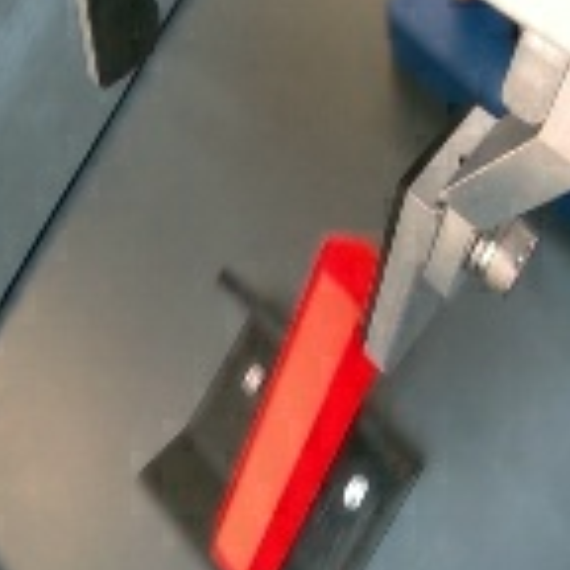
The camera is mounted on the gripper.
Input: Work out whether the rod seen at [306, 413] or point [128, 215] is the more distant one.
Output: Point [128, 215], it's more distant.
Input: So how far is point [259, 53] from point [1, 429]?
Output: About 265 millimetres, straight-line.
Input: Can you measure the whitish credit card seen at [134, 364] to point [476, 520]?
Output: This image doesn't seem to have a whitish credit card in it.
